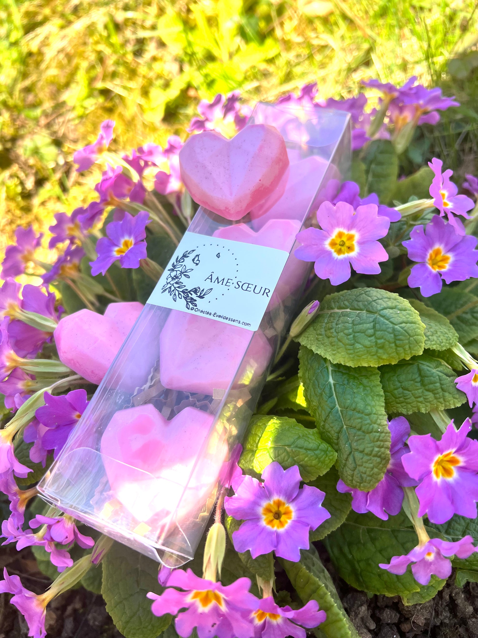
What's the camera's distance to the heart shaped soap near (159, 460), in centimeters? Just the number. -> 22.9
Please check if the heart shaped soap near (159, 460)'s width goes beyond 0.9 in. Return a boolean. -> True
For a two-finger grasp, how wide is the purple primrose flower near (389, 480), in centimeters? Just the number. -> 3.0
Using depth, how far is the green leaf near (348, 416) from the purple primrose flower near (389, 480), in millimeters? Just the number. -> 24
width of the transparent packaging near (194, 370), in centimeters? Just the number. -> 4.7
